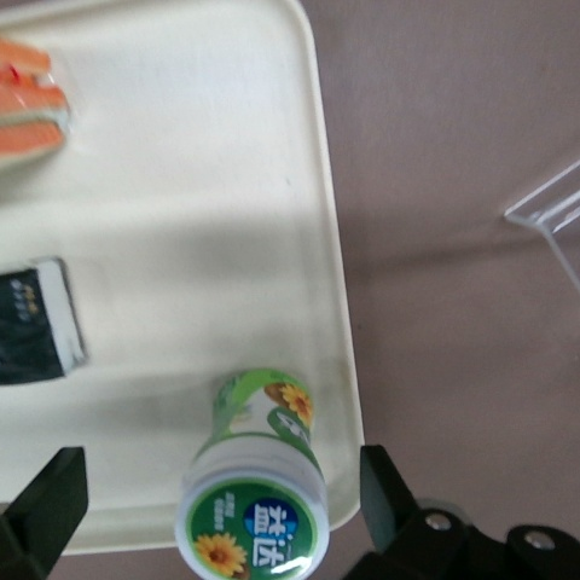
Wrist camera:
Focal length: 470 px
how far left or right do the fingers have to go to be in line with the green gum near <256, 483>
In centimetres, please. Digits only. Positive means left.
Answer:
-1.0
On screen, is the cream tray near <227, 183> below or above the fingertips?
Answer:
above
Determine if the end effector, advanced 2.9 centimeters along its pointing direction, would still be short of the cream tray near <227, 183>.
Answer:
yes
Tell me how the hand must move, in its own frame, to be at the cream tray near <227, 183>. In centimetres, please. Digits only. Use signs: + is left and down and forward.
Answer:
(0.4, -9.4, 6.9)
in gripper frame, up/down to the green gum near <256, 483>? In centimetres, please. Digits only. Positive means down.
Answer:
0.9
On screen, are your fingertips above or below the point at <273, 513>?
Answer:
above
